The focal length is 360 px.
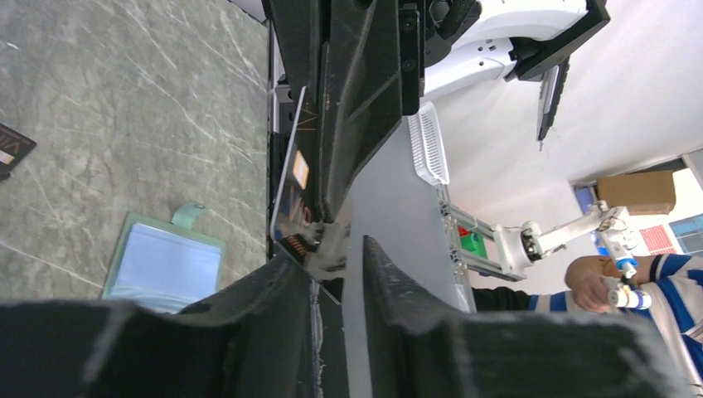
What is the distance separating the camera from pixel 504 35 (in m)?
0.363

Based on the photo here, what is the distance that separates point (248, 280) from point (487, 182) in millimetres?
2056

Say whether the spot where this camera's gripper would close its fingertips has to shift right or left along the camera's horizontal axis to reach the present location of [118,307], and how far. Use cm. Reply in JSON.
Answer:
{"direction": "left", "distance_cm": 1.7}

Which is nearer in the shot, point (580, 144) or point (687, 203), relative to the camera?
point (580, 144)

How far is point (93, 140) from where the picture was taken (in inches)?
13.70

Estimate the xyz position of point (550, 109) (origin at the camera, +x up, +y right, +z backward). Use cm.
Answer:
(16.3, 35.8, -63.5)

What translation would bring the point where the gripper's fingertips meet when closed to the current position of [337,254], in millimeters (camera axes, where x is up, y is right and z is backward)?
(-3, 1, 12)

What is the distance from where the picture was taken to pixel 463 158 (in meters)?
1.679

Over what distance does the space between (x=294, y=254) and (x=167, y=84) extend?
0.410 meters

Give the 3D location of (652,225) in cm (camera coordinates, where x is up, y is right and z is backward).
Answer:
(-15.4, 193.3, -226.8)

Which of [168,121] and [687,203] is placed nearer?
[168,121]

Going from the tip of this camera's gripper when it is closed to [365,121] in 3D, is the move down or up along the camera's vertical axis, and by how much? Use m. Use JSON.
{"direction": "up", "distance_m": 0.054}

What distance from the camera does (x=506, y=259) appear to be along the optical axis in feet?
3.362

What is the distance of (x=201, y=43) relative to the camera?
501 mm

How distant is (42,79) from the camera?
0.334 m

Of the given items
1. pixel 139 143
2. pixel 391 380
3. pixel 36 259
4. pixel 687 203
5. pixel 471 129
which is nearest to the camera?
pixel 391 380

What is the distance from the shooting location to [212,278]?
0.381m

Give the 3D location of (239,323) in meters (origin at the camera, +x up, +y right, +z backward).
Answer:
(-0.021, -0.019, -0.062)

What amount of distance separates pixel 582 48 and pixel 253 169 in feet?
3.670

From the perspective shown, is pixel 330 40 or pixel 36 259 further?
pixel 36 259

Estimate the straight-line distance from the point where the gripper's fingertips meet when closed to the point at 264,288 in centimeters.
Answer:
6.4

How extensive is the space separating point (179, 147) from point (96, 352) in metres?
0.430

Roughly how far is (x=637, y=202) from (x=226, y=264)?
2.528m

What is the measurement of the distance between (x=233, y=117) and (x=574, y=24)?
431mm

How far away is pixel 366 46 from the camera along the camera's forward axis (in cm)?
15.8

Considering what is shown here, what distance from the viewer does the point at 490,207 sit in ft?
8.080

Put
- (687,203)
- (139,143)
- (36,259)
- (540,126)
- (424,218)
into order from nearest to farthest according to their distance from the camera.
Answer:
(36,259) → (139,143) → (540,126) → (424,218) → (687,203)
